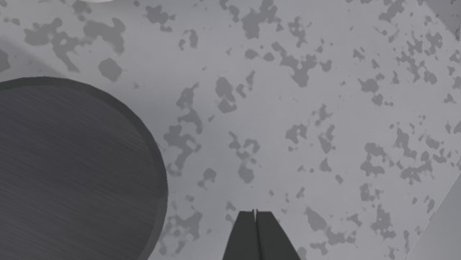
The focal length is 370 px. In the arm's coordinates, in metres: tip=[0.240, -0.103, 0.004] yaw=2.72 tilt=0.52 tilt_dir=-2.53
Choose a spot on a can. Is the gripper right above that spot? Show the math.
Can: at (76, 174)
Spot straight below the gripper: (214, 207)
Offset right in the picture ≈ -0.059 m
Offset up in the picture ≈ 0.016 m
Picture right, in the arm's axes = (cos(yaw), sin(yaw)) = (cos(2.72), sin(2.72)) = (-0.912, 0.409)
Picture up, in the arm's axes = (-sin(yaw), cos(yaw)) = (-0.409, -0.912)
Move = offset right × picture right + offset up × picture up = -0.059 × (-0.912, 0.409) + 0.016 × (-0.409, -0.912) = (0.047, -0.039) m
Target = tip + move = (0.240, -0.103) + (0.047, -0.039) = (0.287, -0.142) m
Distance to move = √(0.047² + (-0.039)²) = 0.061 m
Lined up (within 0.02 m)? 0.061 ≥ 0.02, so no
